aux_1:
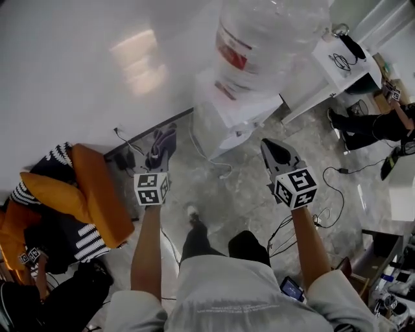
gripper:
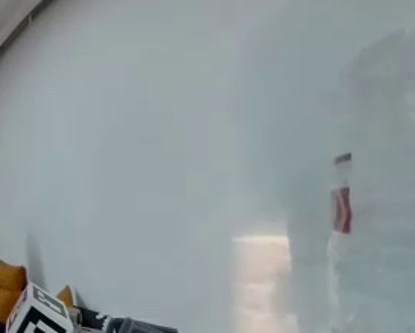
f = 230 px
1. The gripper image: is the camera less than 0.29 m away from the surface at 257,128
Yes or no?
No.
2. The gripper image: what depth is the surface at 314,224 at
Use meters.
0.565
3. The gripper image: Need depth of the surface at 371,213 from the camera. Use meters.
0.193
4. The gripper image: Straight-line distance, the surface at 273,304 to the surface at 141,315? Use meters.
0.556
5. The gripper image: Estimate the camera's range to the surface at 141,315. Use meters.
0.835
